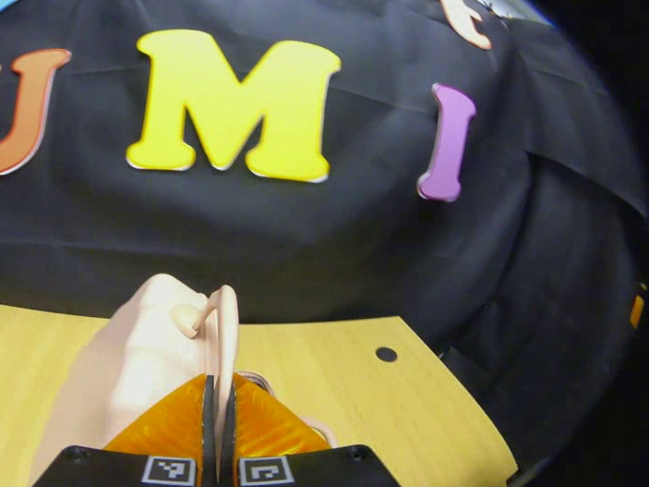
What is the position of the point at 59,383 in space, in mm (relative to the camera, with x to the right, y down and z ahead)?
(-373, 251, 254)

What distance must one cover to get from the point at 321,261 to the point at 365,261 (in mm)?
103

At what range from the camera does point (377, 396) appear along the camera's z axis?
47.3cm

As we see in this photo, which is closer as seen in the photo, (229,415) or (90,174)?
(229,415)

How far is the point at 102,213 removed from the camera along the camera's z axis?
36.4cm

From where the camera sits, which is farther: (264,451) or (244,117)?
(244,117)

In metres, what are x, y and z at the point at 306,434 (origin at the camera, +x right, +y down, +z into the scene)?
(0.000, 0.076, 0.084)

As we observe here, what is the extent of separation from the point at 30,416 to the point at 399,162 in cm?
78.8

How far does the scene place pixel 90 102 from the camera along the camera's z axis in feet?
0.969

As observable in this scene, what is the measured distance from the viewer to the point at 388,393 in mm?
487

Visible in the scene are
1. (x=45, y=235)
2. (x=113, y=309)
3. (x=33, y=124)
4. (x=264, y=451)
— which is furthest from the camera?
(x=113, y=309)

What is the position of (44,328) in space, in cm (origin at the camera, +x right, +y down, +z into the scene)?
(-49.7, 18.5, 33.1)

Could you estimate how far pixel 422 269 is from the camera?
70.2cm

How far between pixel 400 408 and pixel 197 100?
2.241 ft

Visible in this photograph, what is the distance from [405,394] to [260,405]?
50.3 centimetres

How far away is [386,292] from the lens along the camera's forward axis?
68.5 cm

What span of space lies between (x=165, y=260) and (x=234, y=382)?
39.5 cm

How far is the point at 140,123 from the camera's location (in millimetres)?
346

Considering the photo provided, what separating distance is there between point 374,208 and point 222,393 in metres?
0.502

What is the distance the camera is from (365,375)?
0.520m

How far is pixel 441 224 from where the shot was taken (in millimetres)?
661

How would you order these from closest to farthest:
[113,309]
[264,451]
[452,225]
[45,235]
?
[264,451] < [45,235] < [113,309] < [452,225]

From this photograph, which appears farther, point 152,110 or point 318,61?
point 318,61
